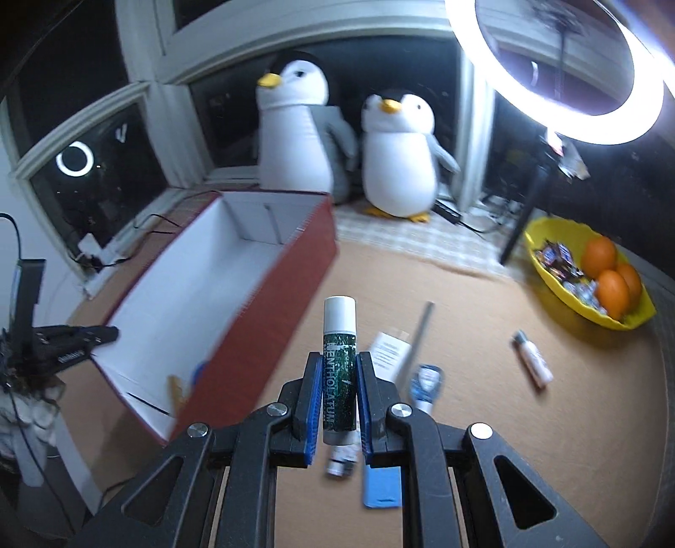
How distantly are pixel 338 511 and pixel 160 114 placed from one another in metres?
0.869

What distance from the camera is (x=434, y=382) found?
9.04 inches

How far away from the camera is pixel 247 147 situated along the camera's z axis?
0.565 metres

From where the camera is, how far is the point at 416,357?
26.5cm

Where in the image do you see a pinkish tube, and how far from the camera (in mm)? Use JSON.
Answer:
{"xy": [534, 358], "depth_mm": 221}

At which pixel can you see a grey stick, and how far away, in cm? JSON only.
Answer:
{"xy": [420, 333], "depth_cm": 28.3}

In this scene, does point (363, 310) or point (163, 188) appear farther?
point (163, 188)

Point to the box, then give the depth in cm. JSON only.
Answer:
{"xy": [291, 274], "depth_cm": 26.2}

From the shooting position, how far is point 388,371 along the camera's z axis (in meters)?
0.238

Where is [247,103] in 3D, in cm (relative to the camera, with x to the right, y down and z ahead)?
(-20.9, -43.5, 45.5)

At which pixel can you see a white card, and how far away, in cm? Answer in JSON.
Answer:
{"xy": [390, 350], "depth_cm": 25.1}

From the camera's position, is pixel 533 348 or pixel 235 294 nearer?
pixel 533 348

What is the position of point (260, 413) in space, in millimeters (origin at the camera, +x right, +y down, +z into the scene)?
(-25, 39, 75)

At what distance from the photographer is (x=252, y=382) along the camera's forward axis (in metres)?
0.233

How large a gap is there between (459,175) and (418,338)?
301mm

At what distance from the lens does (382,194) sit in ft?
1.258

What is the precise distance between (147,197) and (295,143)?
0.528m

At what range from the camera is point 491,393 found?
226 millimetres

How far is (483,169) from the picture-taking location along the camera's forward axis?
362 millimetres

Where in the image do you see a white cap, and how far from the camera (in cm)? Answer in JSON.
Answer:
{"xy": [339, 315], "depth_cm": 12.0}

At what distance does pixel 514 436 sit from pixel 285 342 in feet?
0.890

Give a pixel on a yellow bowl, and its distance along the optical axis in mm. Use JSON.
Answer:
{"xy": [549, 240], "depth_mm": 317}

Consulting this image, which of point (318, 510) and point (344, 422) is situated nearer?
point (344, 422)
